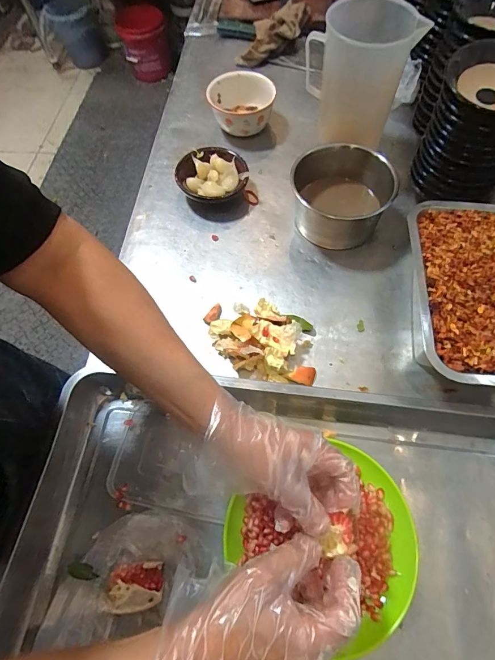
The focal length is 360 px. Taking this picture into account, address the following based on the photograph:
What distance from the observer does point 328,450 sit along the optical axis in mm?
326

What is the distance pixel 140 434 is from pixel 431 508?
351 millimetres

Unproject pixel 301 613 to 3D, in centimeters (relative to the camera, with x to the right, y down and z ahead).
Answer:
(3.9, 20.4, 26.3)

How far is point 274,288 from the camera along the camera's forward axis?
55.2 cm

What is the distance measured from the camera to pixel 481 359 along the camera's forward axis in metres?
0.38

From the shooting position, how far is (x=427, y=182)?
0.55 metres

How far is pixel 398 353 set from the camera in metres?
0.49

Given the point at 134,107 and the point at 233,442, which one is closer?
the point at 233,442

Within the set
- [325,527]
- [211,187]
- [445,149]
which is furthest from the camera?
[211,187]

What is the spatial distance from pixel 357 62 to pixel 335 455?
23.07 inches

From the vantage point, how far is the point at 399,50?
0.50 meters

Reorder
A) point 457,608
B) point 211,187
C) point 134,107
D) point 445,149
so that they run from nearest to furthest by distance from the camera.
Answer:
1. point 457,608
2. point 445,149
3. point 211,187
4. point 134,107

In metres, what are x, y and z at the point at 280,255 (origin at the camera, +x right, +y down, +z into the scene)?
(0.053, -0.120, 0.582)

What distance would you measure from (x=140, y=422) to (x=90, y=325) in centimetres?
18.6

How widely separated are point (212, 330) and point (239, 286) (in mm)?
89

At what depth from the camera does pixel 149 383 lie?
32.7cm

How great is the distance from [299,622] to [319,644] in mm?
17

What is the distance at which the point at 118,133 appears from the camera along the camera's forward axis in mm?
1963

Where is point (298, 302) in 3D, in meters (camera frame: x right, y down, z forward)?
(0.076, -0.041, 0.538)

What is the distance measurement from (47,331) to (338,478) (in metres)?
1.45

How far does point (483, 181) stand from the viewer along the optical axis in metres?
0.51

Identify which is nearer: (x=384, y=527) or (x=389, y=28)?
(x=384, y=527)

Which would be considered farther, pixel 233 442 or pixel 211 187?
pixel 211 187
